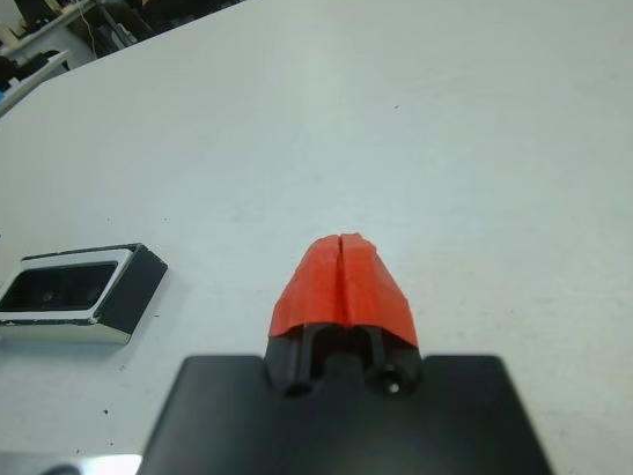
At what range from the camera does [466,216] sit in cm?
15.0

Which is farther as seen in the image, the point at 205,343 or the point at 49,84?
the point at 49,84

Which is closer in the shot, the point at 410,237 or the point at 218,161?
the point at 410,237

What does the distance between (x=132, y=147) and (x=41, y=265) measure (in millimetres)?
181

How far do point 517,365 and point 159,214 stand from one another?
0.776 feet

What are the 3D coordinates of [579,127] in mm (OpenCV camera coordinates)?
(126, -53, 163)

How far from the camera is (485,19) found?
0.282 meters

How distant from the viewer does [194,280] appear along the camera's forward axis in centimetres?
18.9

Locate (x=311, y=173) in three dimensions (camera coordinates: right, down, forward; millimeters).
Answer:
(-3, -38, 217)

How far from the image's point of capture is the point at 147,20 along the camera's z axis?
108.72 inches

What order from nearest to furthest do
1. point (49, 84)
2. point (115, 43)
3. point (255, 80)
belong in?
point (255, 80) < point (49, 84) < point (115, 43)

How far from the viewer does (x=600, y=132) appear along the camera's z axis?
156mm

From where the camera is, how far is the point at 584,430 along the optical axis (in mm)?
83

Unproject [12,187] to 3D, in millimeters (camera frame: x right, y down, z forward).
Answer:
(-352, -56, 425)

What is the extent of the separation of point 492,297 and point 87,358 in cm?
19.5

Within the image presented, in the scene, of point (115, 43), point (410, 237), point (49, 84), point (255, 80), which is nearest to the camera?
point (410, 237)

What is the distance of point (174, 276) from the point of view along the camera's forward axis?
197mm

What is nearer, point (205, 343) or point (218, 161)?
point (205, 343)

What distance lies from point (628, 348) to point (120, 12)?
3703 millimetres

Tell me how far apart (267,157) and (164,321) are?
131 mm

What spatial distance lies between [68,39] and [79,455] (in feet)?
11.568

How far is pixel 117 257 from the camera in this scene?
0.189 metres

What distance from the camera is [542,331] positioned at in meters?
0.105
